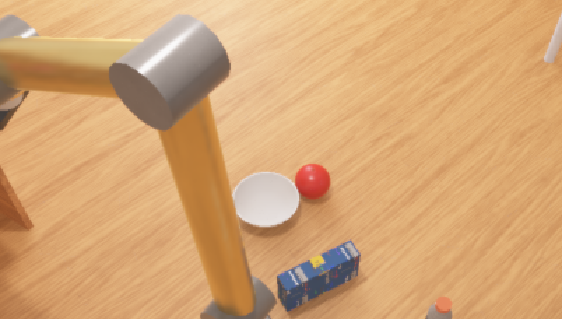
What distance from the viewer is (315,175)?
5.044ft

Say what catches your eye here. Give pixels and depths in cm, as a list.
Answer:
- box (318,276): 136.3 cm

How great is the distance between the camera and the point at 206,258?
43.14 inches

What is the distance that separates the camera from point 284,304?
4.597 feet

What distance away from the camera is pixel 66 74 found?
0.926 meters

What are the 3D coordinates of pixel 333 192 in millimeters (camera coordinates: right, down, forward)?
(121, 76, 1599)

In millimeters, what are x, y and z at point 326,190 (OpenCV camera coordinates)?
(102, 71, 1555)

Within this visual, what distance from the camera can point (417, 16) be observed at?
198.3cm

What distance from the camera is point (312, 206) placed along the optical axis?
1575 millimetres

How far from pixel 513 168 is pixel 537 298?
0.352 meters

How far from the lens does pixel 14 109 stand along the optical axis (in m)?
1.245

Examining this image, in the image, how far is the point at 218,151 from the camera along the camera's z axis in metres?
0.946
